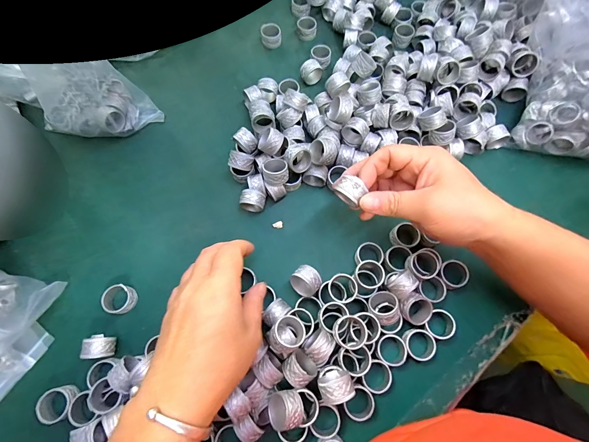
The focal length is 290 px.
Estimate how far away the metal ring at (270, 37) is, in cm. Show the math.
Opposite edges: (270, 22), (270, 49)
Actual size ~ 3.8 cm
Size in the image = 49 - 22 = 27 px
Distance = focal length * actual size / size in the image = 290 * 3.8 / 27 = 40.8 cm
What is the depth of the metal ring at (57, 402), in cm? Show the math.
Opposite edges: (68, 384), (46, 425)
Actual size ~ 4.1 cm
Size in the image = sqrt((68 - 46)**2 + (425 - 384)**2) = 47 px
Distance = focal length * actual size / size in the image = 290 * 4.1 / 47 = 25.3 cm
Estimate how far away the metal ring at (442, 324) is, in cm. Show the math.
Opposite edges: (424, 325), (456, 326)
Actual size ~ 3.1 cm
Size in the image = sqrt((456 - 424)**2 + (326 - 325)**2) = 32 px
Distance = focal length * actual size / size in the image = 290 * 3.1 / 32 = 28.1 cm
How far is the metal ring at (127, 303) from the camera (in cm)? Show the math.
Opposite edges: (100, 299), (138, 299)
Actual size ~ 3.8 cm
Size in the image = 138 - 100 = 38 px
Distance = focal length * actual size / size in the image = 290 * 3.8 / 38 = 29.0 cm
